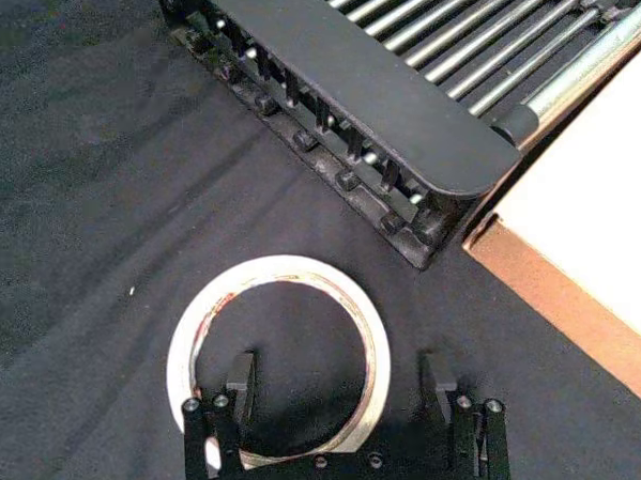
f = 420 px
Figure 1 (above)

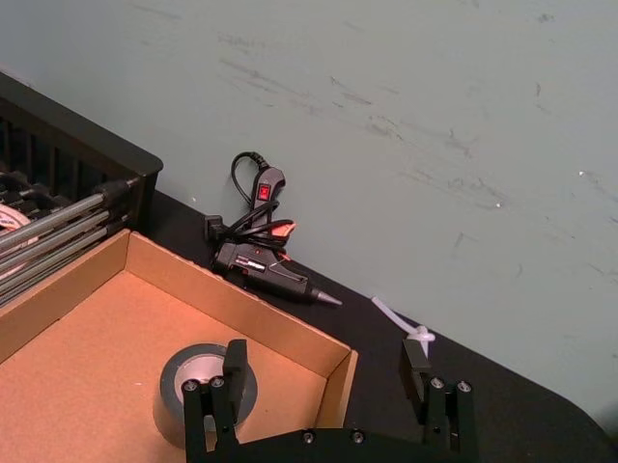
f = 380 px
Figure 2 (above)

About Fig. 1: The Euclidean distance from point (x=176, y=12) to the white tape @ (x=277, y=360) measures 21.5 centimetres.
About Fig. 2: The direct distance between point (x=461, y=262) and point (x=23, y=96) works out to 39.6 centimetres.
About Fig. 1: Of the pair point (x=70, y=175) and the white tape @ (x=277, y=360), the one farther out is point (x=70, y=175).
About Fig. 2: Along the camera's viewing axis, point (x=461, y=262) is 35.5 centimetres out.
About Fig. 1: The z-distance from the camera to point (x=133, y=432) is 17.4 centimetres.
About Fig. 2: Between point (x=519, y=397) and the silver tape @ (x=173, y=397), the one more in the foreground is the silver tape @ (x=173, y=397).
